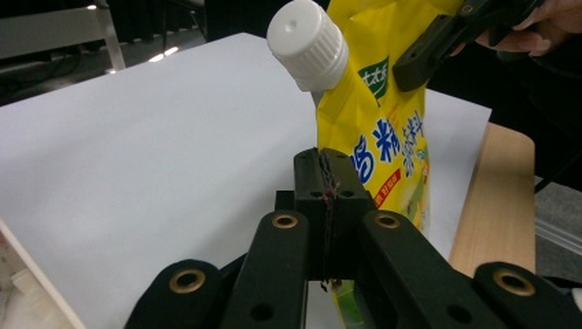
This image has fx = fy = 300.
**Question:** Say whether point x=132, y=51 sits closer to the lens than point x=409, y=140 does. Reply YES or NO.
**Answer:** NO

**Question:** Give the depth of point x=464, y=126 relative to the camera. Measure in inches. Just the number.
**Answer:** 16.3

**Question:** Which is farther from the spot the photo was taken from, point x=210, y=114 or point x=126, y=21?
**Answer:** point x=126, y=21

